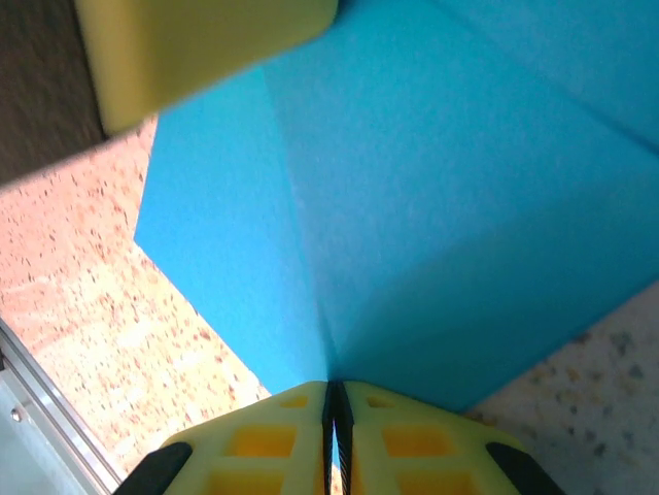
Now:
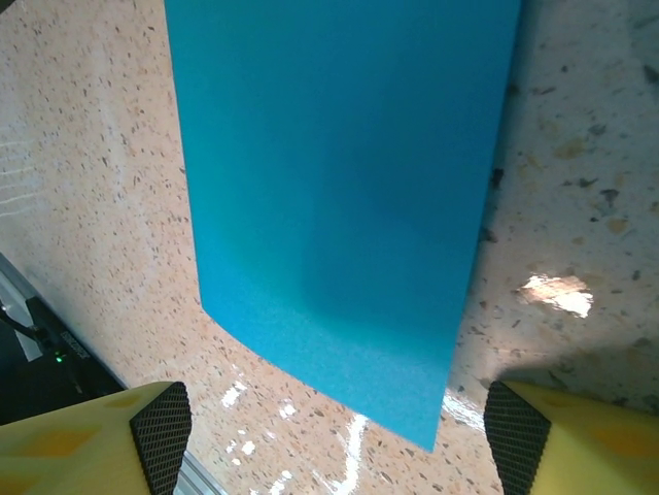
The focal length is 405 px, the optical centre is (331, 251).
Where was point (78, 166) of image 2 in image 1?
out of view
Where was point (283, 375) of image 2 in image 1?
[169, 285]
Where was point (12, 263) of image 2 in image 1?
out of view
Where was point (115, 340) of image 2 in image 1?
out of view
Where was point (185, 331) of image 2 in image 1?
[57, 222]
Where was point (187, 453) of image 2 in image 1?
[46, 376]
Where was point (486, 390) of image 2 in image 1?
moved
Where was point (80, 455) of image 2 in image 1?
on the gripper
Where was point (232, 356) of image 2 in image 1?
[110, 257]
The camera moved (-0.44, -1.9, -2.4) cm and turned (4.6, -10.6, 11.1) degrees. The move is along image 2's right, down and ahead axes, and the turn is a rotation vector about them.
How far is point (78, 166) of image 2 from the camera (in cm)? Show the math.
In image 1: out of view, so can't triangulate
Depth ≈ 20.2 cm
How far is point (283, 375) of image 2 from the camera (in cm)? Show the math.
In image 1: (169, 285)
Lens distortion: small
Corrected for the turn = (169, 285) rotated by (-4.6, 10.6, -11.1) degrees = (261, 338)
Parallax in y = 338 − 375 = -37 px
Pixels from centre = 338 − 251 = 87 px
Depth = (focal length × move down − pixels from centre × move ahead) ÷ parallax = (405 × (-1.9) − 87 × (-2.4)) ÷ (-37) = (-769.5 − (-208.8)) ÷ (-37) = -560.7 ÷ (-37) = 15.2 cm
